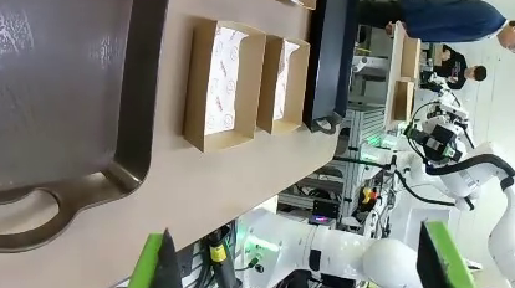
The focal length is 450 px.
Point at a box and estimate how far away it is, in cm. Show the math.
Position in the image: (253, 44)
Opposite edges: (217, 149), (231, 22)
Size in the image = sqrt((231 - 217)**2 + (149 - 22)**2) = 128 px
True size ~ 15.5 cm
Depth = focal length * true size / size in the image = 450 * 15.5 / 128 = 54.5 cm
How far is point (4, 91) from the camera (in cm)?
25.4
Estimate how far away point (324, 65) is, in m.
0.942
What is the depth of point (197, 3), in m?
0.484
